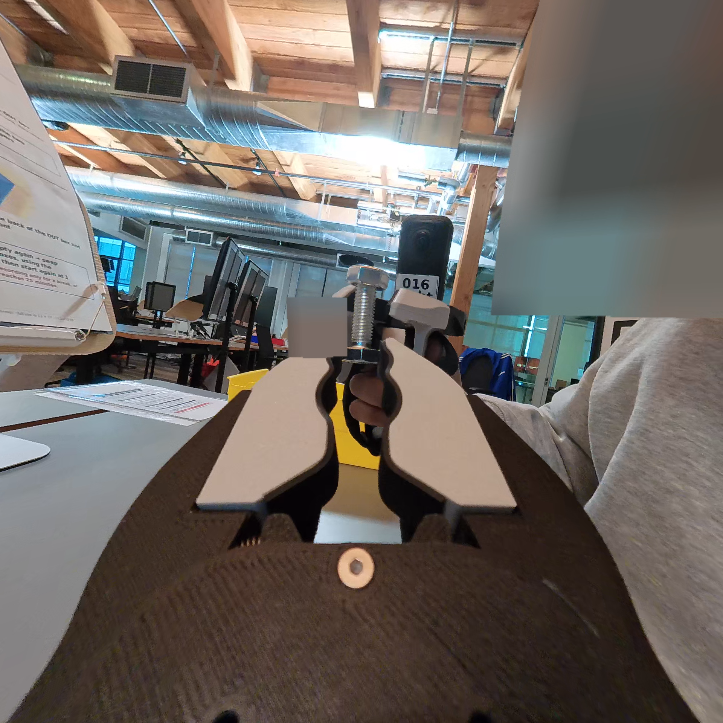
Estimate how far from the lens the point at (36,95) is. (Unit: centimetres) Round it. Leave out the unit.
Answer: 281
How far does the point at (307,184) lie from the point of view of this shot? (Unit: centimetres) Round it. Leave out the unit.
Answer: 474
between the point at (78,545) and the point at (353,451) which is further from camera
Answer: point at (353,451)
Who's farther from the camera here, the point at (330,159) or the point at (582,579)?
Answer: point at (330,159)
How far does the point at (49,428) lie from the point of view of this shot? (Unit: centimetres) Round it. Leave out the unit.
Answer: 42
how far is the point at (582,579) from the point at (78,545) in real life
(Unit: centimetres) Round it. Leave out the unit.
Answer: 32
